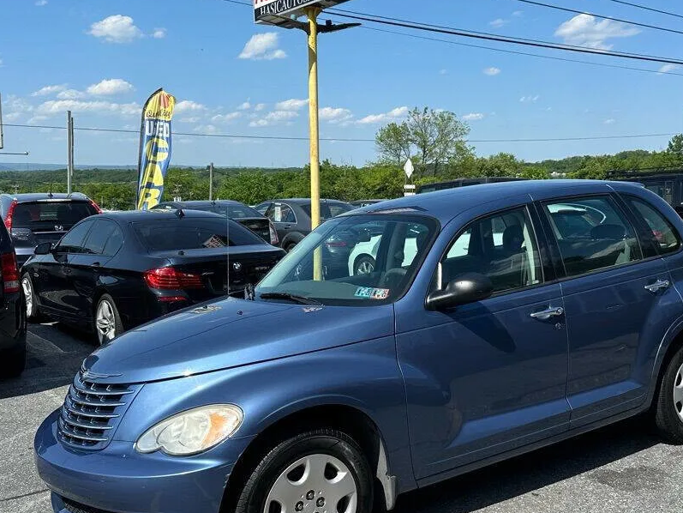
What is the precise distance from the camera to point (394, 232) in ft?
14.1

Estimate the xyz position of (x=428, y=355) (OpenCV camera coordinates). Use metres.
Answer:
(0.42, 0.47, 3.75)

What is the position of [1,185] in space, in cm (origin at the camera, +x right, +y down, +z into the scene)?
(-2308, -483, 5504)

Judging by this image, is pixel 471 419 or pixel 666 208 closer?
pixel 471 419

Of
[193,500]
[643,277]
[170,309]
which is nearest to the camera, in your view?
[193,500]

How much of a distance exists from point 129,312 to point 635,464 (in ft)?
17.3

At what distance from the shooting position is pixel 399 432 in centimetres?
362

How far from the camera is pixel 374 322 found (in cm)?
368

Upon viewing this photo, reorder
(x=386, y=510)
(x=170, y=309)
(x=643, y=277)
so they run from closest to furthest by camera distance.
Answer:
(x=386, y=510) → (x=643, y=277) → (x=170, y=309)

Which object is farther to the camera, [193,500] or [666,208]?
[666,208]

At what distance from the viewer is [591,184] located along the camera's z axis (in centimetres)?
495

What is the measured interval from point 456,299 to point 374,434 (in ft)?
2.41

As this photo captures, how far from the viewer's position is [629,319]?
15.0 ft

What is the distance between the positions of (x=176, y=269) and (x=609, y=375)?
470cm

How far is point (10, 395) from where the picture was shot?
7.13 m

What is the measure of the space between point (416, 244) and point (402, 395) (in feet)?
2.73

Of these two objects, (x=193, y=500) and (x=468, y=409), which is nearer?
(x=193, y=500)

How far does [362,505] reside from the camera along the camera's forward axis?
3.56m

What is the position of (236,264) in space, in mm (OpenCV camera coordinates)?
(-1069, 81, 8155)

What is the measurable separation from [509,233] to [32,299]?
8321 millimetres

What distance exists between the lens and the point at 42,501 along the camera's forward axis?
4.59 metres

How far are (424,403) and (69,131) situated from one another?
2273 inches

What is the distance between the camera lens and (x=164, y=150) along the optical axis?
63.3 ft
